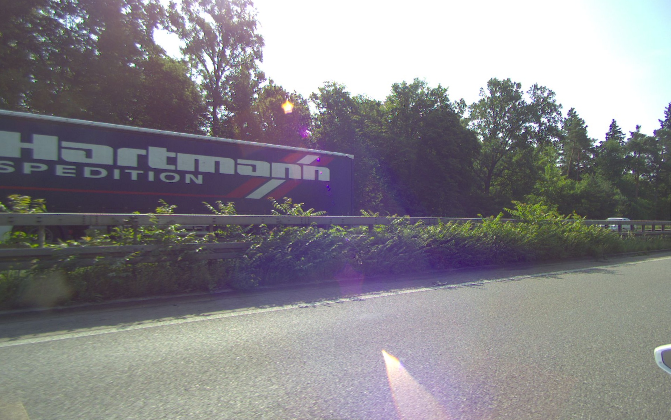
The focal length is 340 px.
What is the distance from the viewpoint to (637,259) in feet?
38.5

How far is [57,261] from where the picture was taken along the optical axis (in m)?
5.41

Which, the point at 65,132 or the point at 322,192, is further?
the point at 322,192

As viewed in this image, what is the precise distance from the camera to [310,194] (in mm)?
15085

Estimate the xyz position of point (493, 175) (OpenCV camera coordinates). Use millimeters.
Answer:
(26559, -6104, 58940)

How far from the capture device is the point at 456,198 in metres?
53.3

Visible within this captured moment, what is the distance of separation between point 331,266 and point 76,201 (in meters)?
8.89

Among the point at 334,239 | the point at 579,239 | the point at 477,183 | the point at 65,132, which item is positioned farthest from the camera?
the point at 477,183

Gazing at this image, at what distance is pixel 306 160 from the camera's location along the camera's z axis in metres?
15.0

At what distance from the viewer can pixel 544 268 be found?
30.9 ft

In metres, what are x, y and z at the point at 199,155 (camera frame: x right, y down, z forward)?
(-5.15, -2.01, 12.74)

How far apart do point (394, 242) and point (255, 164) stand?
7.65 meters

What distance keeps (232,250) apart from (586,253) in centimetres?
1243

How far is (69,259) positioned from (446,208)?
147 ft

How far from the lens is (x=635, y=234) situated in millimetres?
15275

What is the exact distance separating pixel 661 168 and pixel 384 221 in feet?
328

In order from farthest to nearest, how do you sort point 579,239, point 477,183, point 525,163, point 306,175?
point 477,183, point 525,163, point 306,175, point 579,239

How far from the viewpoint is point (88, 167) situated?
10982 mm

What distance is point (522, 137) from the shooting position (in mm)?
50504

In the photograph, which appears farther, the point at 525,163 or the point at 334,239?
the point at 525,163

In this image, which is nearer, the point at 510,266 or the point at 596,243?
the point at 510,266

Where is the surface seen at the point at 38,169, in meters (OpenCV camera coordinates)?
(-9.02, -1.24, 10.35)

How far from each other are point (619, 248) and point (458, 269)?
31.9ft
